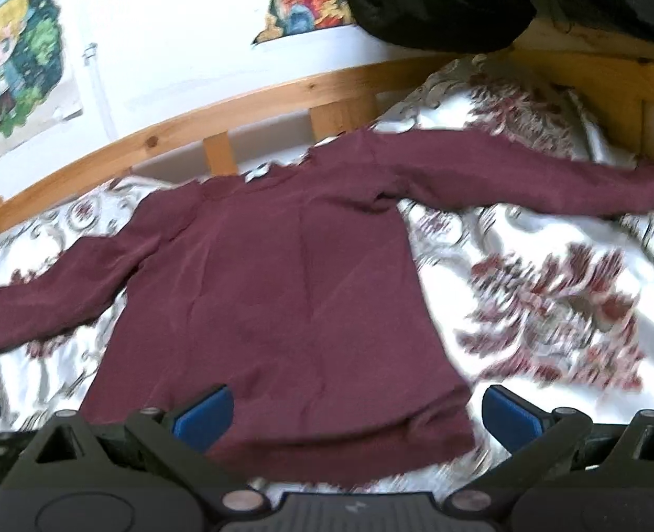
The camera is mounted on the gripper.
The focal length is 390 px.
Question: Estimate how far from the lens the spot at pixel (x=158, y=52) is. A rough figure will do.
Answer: It's about 60 cm away.

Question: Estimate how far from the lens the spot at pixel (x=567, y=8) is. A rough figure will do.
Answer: It's about 35 cm away.

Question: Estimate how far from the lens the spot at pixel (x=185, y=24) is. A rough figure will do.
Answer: It's about 58 cm away.

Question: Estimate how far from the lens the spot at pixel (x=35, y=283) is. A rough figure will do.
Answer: It's about 43 cm away.

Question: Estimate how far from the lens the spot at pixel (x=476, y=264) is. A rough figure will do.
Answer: It's about 37 cm away.

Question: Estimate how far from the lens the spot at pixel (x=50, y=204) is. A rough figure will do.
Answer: It's about 60 cm away.

